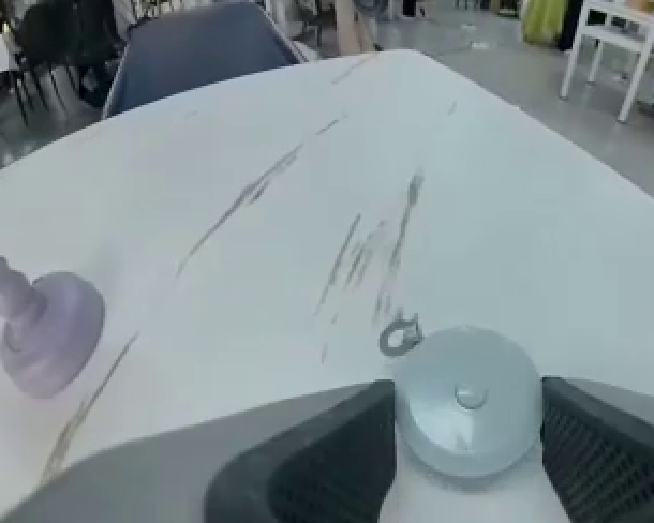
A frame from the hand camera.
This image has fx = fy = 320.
Prompt: If I drew a straight line from point x=569, y=187 to point x=584, y=217, how long would it be? Use millimetres.
Response: 34 millimeters

Prompt: I want to know how far point x=477, y=382 is from the camera. Use millimetres.
Response: 91 millimeters

Prompt: Tell me the distance from the viewpoint to point x=354, y=292. Use millimetres.
Response: 176 millimeters

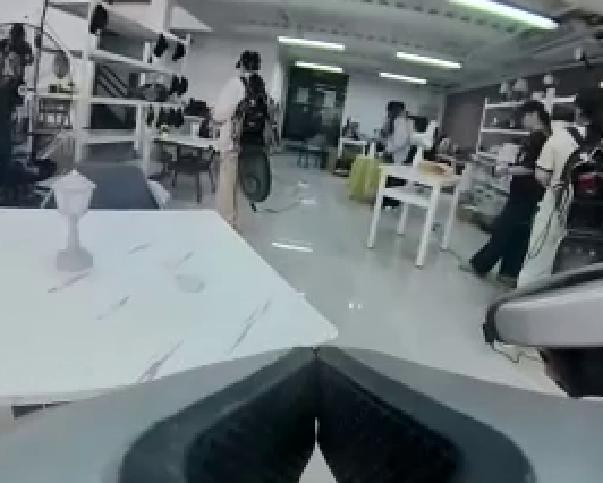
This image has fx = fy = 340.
Prompt: If I drew a straight line from point x=347, y=14 to point x=10, y=37, how long would it be? Use millimetres.
Response: 4173 millimeters

Prompt: I want to know how far point x=134, y=187 is from the camera. Use millimetres.
Response: 1243 millimeters

Prompt: Tell me the distance from the viewpoint to point x=347, y=14. Use millimetres.
Response: 4161 millimeters

